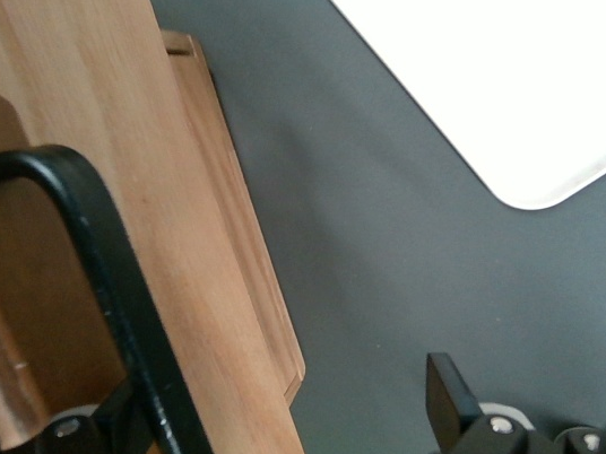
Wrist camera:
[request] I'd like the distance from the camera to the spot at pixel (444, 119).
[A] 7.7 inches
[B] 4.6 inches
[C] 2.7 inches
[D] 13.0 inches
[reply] D
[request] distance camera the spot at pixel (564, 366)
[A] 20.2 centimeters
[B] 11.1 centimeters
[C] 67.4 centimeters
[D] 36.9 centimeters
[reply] D
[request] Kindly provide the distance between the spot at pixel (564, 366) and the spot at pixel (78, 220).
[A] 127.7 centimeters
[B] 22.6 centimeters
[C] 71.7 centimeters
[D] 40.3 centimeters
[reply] D
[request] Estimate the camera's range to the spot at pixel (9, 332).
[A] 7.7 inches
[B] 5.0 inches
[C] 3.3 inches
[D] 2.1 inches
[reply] B
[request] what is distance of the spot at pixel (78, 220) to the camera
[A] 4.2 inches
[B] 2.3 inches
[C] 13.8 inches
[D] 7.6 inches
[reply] A
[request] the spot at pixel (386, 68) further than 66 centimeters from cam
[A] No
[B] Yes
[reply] A
